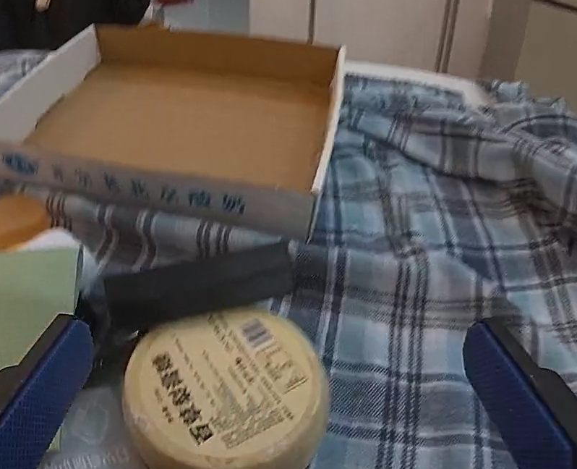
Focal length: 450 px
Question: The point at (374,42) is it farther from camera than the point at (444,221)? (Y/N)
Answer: Y

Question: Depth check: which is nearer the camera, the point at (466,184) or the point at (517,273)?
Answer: The point at (517,273), I think.

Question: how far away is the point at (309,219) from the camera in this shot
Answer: The point at (309,219) sits about 23.1cm away.

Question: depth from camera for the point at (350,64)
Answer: Looks like 43.9cm.

